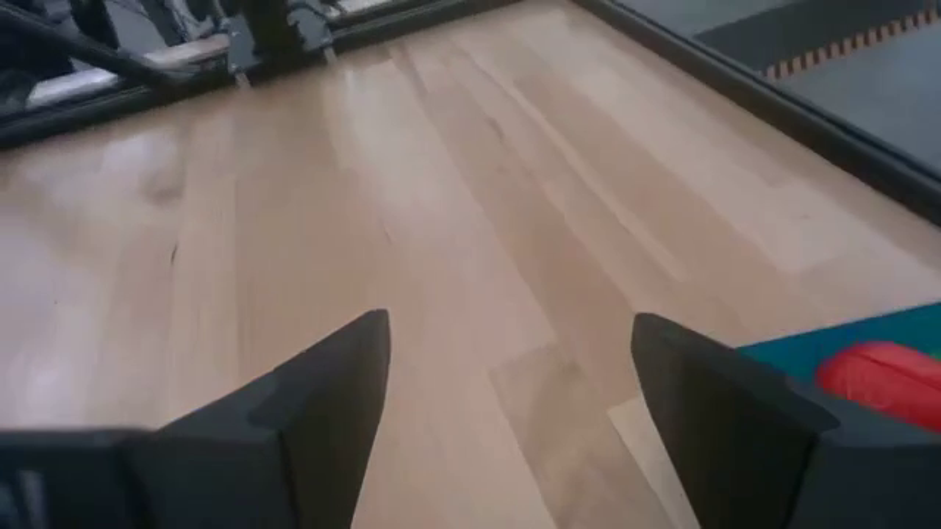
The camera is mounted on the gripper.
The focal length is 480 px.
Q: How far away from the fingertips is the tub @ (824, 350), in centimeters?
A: About 15.5 centimeters
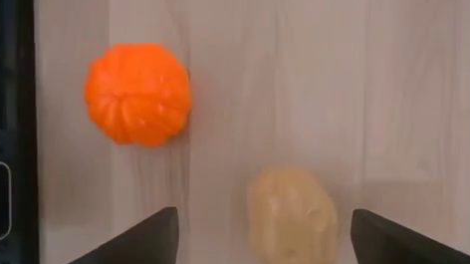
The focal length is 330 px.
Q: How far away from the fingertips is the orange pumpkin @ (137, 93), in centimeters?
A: About 8.9 centimeters
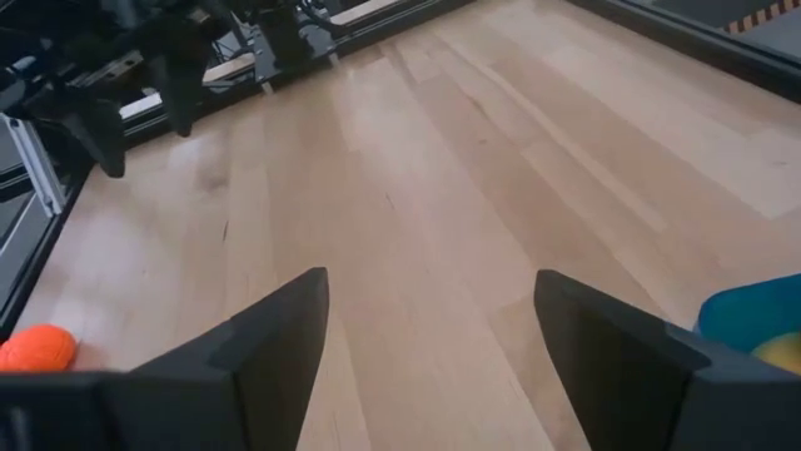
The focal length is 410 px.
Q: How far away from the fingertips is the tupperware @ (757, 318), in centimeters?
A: About 16.4 centimeters
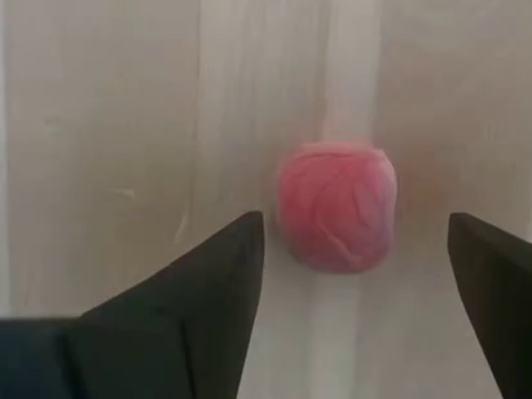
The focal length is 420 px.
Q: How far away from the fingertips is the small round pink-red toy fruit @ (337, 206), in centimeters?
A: About 1.0 centimeters
